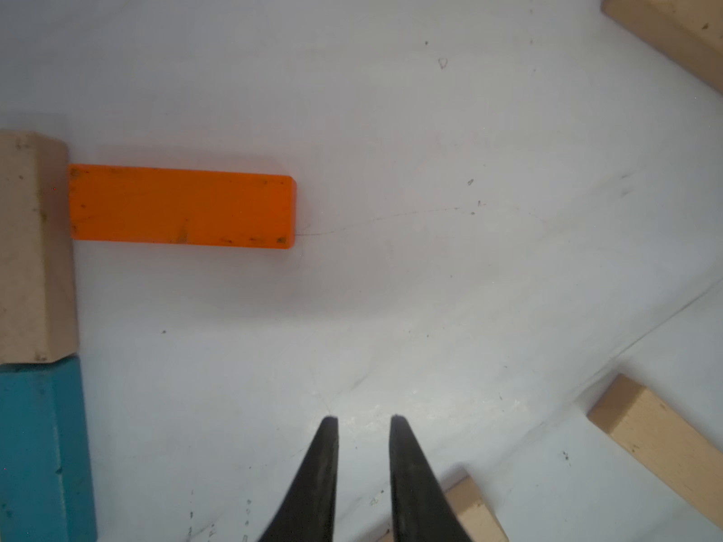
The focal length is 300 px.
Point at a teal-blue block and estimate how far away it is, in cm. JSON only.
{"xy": [30, 396], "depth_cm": 13.0}
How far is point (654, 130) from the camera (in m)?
0.147
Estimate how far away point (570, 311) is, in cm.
15.4
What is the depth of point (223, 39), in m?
0.132
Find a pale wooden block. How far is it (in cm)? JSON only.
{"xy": [11, 164], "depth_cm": 12.1}
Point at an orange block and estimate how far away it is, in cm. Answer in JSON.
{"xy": [129, 204], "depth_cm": 12.5}
